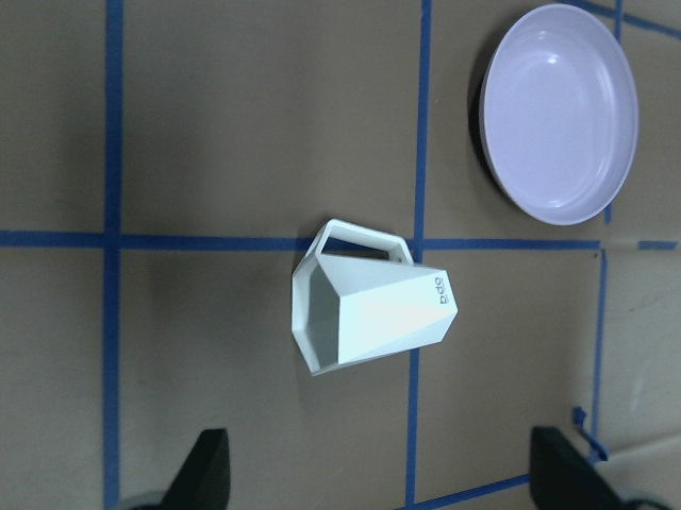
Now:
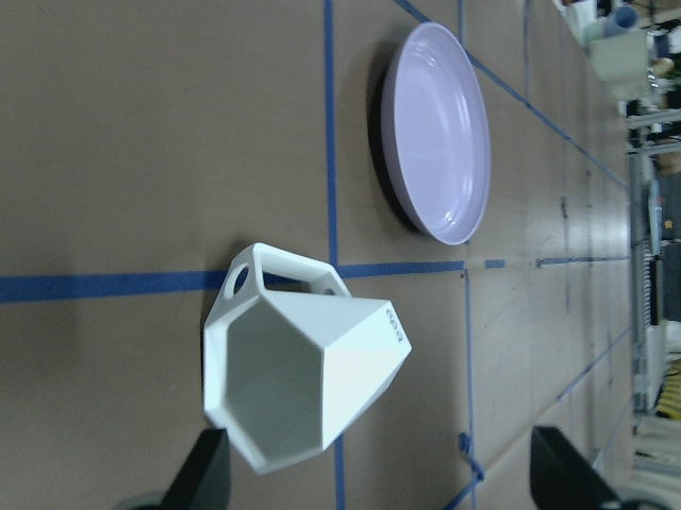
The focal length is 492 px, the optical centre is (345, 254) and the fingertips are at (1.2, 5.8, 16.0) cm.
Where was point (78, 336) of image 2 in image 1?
[207, 273]
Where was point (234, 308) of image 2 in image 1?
[304, 264]
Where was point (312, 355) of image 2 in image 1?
[336, 300]
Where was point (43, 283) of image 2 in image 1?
[179, 240]
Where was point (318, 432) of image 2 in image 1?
[337, 353]
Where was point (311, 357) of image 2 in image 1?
[336, 302]
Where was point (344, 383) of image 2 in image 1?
[361, 323]
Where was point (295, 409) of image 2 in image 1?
[330, 336]
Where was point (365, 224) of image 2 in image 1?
[459, 204]
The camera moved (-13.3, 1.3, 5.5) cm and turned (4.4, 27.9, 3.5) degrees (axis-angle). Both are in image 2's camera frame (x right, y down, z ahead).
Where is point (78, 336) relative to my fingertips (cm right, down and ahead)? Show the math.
Match in image 1: (207, 273)
Lens distortion: small
Without the rotation = (207, 273) rotated by (-4.4, -27.9, -3.5) degrees = (-122, 345)
Shift in x = -122 - 78 = -200 px
Pixels from centre = -122 - 345 = -467 px
Depth = (focal length * move right - pixels from centre * move ahead) / shift = (492 * (-13.3) - (-467) * 5.5) / (-200) = (-6543.6 - (-2568.5)) / (-200) = -3975.1 / (-200) = 19.9 cm
Right of the camera = (x - centre x) * depth / focal length = (78 - 345) * 19.9 / 492 = -10.8 cm
Down from the camera = (y - centre y) * depth / focal length = (336 - 254) * 19.9 / 492 = 3.3 cm
Offset = (right, down, depth) - fingertips = (-10.8, 3.3, 19.9) - (1.2, 5.8, 16.0) = (-12.0, -2.5, 3.9) cm
Would the fingertips close on that exact spot? no
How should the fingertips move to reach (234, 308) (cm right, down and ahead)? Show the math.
Match in image 1: (304, 264)
Lens distortion: small
Without the rotation = (304, 264) rotated by (-4.4, -27.9, -3.5) degrees = (31, 319)
Shift in x = 31 - 234 = -203 px
Pixels from centre = 31 - 345 = -314 px
Depth = (focal length * move right - pixels from centre * move ahead) / shift = (492 * (-13.3) - (-314) * 5.5) / (-203) = (-6543.6 - (-1727)) / (-203) = -4816.6 / (-203) = 23.7 cm
Right of the camera = (x - centre x) * depth / focal length = (234 - 345) * 23.7 / 492 = -5.3 cm
Down from the camera = (y - centre y) * depth / focal length = (308 - 254) * 23.7 / 492 = 2.6 cm
Offset = (right, down, depth) - fingertips = (-5.3, 2.6, 23.7) - (1.2, 5.8, 16.0) = (-6.5, -3.2, 7.7) cm
Would the fingertips close on that exact spot? no
